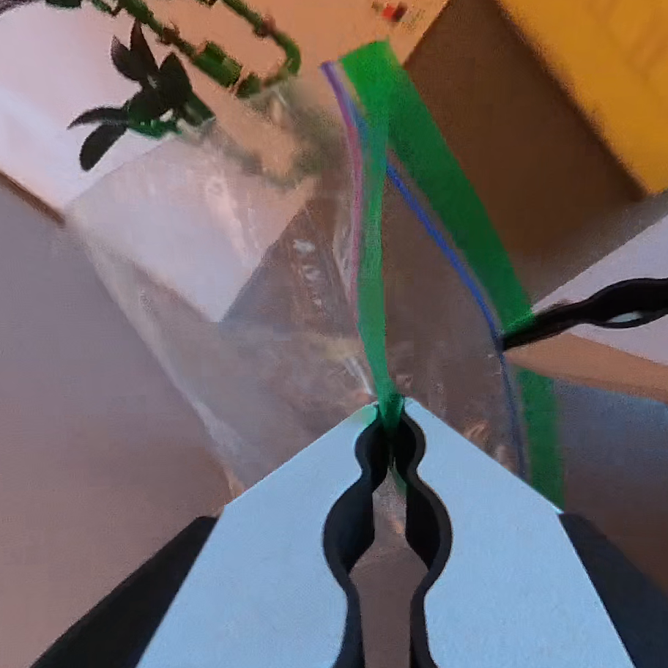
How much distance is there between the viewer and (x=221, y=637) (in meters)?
0.071

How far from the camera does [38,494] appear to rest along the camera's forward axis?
0.866ft

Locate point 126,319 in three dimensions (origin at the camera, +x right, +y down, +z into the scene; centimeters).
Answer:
(-8.8, -0.2, 27.5)

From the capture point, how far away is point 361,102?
0.964ft

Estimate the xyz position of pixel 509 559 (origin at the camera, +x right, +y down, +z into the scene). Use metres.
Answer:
(0.026, 0.033, 0.079)

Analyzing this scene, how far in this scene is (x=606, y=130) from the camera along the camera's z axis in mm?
267

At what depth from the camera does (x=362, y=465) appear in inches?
4.19

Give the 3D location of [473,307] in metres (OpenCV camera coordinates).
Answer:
(0.063, -0.009, 0.262)

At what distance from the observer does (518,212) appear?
0.898ft

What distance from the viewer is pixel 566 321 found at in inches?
6.80

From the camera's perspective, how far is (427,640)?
0.067 metres

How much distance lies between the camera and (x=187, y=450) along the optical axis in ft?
0.865
